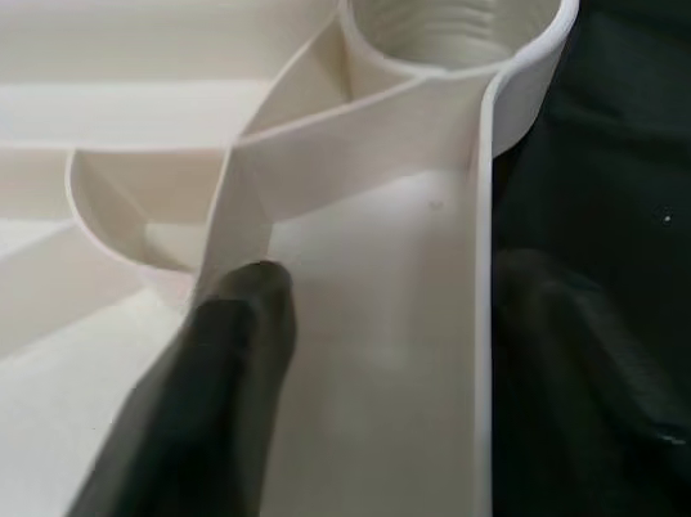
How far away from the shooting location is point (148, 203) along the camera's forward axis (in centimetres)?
13.4

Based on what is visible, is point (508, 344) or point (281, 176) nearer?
point (508, 344)

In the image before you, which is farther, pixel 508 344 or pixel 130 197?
pixel 130 197

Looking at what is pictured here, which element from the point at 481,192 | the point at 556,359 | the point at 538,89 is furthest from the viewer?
the point at 538,89

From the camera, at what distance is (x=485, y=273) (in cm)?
7.9

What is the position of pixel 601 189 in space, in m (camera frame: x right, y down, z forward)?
(0.064, -0.017, 0.131)

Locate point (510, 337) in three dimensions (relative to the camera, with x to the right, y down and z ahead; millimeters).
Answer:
(26, 12, 83)

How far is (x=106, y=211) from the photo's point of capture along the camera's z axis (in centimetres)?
12.8

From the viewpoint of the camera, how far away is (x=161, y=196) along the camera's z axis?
0.433 ft

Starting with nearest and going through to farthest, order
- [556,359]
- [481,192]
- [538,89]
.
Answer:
[556,359] → [481,192] → [538,89]

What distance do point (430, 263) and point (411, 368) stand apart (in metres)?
0.026

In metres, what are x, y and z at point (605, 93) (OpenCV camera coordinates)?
(0.071, -0.045, 0.142)

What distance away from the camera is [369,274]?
0.406ft

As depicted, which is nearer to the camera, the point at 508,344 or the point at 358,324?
the point at 508,344

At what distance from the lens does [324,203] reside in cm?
13.3

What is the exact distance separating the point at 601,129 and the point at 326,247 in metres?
0.079

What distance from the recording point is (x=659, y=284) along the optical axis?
118 mm

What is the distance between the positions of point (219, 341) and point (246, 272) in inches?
1.43

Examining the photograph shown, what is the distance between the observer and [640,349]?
0.066 meters

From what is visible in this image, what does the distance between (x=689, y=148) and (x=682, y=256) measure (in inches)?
1.22

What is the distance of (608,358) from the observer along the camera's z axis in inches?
2.48

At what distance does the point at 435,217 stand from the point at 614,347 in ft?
0.219
